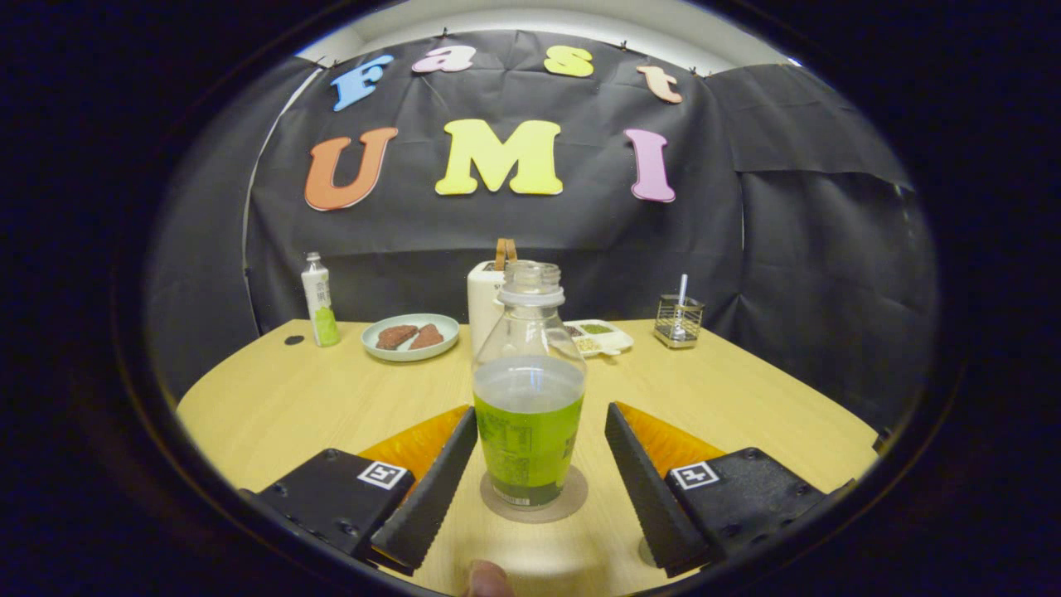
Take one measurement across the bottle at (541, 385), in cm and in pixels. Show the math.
Physical size ≈ 5.7 cm
Opposite edges: (473, 379), (584, 390)
Size in pixels = sqrt((584 - 473)^2 + (390 - 379)^2) = 112 px
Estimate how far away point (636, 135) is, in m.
0.635
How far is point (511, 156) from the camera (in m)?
0.623
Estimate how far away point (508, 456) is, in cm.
13.0
